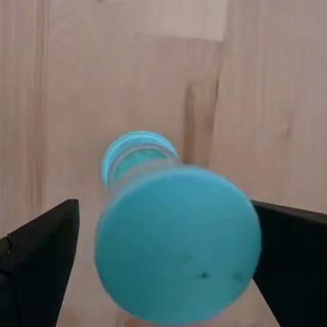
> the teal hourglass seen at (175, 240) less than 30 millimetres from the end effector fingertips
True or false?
False.
